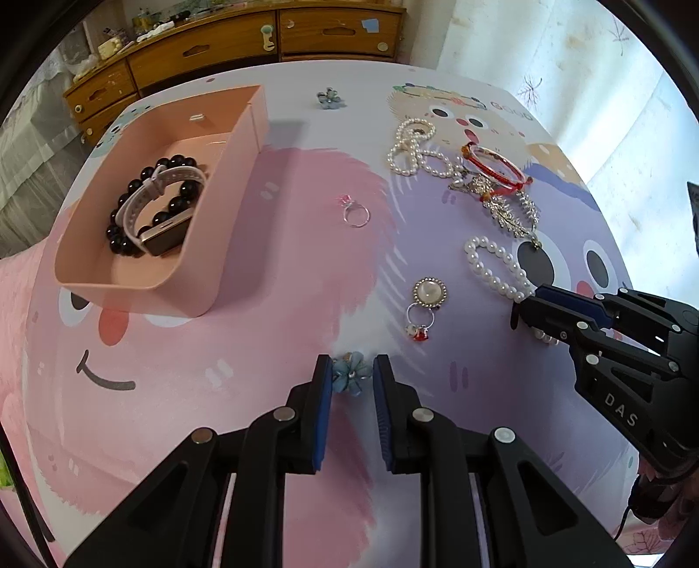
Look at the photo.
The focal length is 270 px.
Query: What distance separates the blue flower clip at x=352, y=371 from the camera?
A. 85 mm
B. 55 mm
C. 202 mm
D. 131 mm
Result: D. 131 mm
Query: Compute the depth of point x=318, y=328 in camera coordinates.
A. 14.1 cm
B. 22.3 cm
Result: A. 14.1 cm
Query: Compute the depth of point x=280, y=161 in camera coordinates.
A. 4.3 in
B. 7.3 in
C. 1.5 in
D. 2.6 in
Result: B. 7.3 in
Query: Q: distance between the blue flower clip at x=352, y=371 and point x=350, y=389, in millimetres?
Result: 9 mm.
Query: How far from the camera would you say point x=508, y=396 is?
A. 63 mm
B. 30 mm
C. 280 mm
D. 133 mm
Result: D. 133 mm
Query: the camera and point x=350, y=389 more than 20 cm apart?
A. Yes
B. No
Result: B. No
